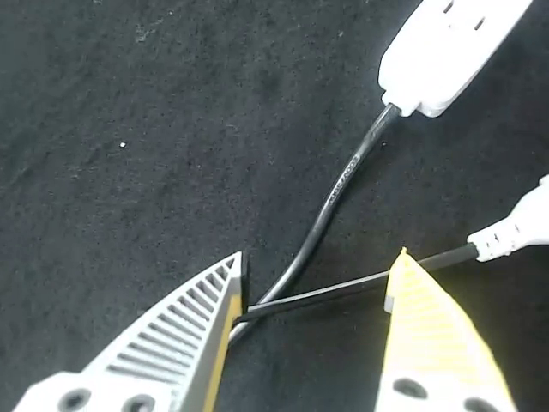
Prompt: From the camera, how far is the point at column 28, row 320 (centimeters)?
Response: about 16.5 cm

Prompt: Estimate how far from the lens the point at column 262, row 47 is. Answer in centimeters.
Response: about 16.4 cm

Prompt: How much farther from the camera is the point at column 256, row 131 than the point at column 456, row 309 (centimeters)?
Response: about 6.5 cm

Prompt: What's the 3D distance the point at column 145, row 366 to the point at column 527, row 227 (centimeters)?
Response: about 11.9 cm

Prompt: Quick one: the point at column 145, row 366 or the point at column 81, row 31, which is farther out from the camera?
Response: the point at column 81, row 31

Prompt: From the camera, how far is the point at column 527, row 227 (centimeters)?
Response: about 12.4 cm

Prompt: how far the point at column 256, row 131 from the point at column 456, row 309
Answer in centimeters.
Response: about 9.8 cm

